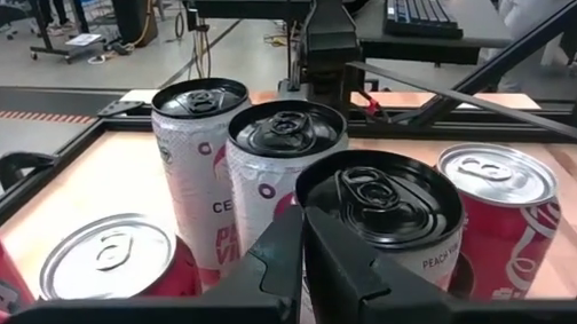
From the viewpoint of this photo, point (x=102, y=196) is 0.454 m away.
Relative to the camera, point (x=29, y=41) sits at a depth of 4.258 m.
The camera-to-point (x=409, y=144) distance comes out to 0.540 m.
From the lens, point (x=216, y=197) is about 0.203 m away.
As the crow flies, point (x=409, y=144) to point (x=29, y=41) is 5.178 m.
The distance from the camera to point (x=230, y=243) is 0.225 m.
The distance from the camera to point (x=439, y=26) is 0.764 m.
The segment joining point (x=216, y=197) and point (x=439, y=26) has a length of 0.721 m.
